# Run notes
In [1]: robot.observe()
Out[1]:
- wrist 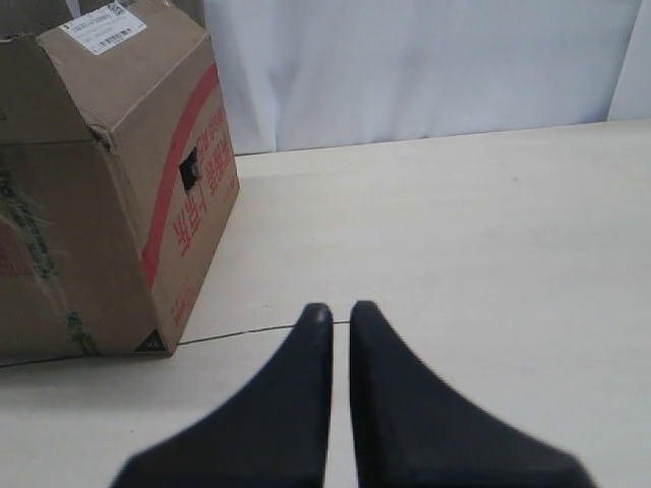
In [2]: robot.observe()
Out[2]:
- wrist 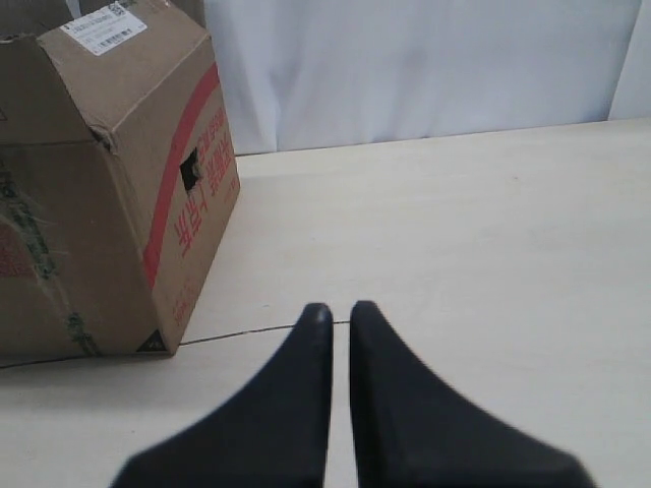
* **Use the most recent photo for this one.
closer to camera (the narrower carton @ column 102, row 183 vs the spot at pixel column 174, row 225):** The narrower carton @ column 102, row 183
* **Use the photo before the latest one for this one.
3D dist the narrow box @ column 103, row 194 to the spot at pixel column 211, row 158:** 18.4 cm
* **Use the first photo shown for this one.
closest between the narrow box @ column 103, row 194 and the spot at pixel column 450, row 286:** The narrow box @ column 103, row 194
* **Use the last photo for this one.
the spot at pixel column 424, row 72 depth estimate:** 62.1 cm
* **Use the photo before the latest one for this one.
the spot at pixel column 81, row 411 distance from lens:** 35.5 cm
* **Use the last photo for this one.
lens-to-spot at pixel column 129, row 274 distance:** 34.5 cm
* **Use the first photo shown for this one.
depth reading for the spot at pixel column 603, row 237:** 46.3 cm
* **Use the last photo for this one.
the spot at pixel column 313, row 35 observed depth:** 59.2 cm
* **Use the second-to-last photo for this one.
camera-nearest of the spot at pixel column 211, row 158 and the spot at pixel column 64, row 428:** The spot at pixel column 64, row 428
